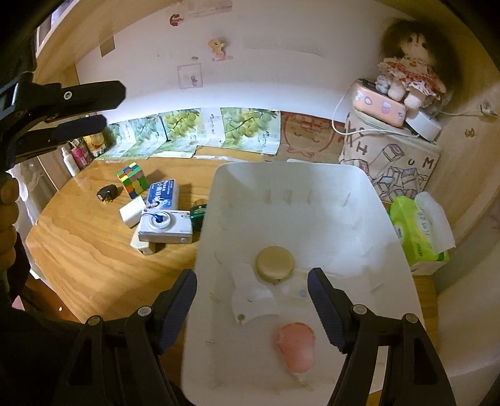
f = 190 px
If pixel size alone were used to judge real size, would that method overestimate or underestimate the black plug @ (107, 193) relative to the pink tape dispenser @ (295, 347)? underestimate
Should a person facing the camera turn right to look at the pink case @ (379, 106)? no
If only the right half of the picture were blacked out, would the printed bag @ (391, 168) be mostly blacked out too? yes
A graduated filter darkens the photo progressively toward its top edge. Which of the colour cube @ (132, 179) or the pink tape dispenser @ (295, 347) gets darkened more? the colour cube
